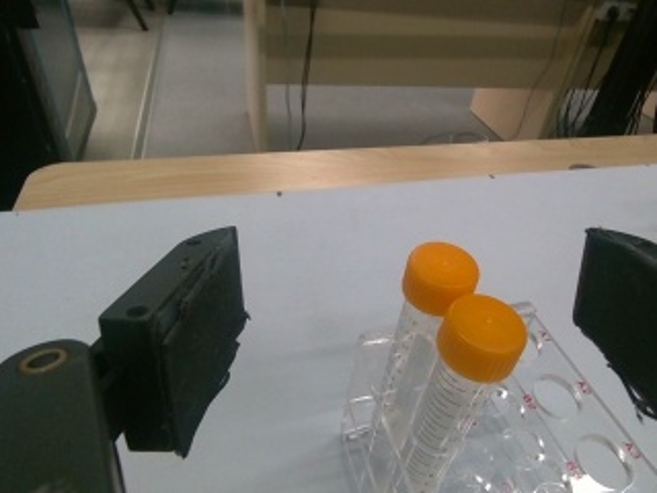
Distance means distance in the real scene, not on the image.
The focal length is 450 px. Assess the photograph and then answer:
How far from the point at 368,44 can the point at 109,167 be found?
1.209 meters

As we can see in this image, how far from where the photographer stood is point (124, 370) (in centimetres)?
6.6

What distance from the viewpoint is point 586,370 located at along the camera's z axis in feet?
0.802

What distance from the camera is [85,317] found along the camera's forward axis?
0.836 ft

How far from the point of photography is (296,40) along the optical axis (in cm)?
137.3

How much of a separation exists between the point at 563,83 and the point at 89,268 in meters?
1.768

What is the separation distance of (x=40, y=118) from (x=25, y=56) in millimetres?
149

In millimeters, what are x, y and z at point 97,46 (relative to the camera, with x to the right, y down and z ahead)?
(-1299, -1134, 2612)

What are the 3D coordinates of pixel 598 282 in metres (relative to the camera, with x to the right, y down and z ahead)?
(0.061, 0.008, 0.096)

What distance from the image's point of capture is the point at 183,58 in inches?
101.04

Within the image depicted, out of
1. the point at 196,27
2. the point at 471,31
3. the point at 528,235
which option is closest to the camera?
the point at 528,235

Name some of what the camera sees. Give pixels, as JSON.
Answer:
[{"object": "clear rack", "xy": [555, 409]}]

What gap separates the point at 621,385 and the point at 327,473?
0.172 metres

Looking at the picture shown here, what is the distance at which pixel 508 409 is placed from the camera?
0.148 metres

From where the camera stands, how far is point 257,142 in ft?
5.585

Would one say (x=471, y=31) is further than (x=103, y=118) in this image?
No

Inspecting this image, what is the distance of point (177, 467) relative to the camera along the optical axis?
196 millimetres

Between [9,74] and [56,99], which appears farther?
[56,99]
